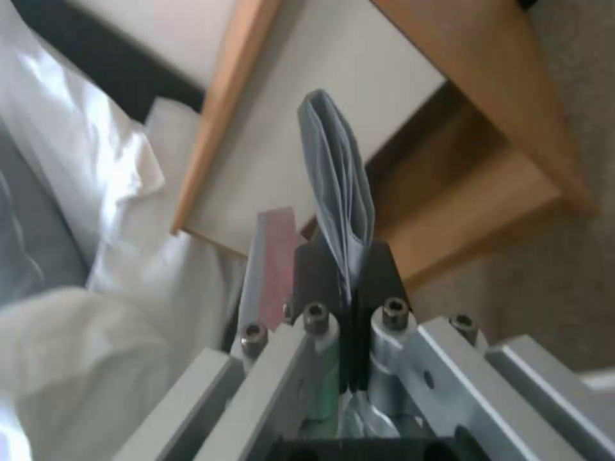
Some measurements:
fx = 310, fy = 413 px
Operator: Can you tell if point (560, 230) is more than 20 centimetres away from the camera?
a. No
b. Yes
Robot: b.
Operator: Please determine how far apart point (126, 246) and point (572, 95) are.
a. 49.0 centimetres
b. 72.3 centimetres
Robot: b.
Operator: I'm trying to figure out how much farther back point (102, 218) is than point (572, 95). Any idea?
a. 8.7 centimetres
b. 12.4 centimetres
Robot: b.
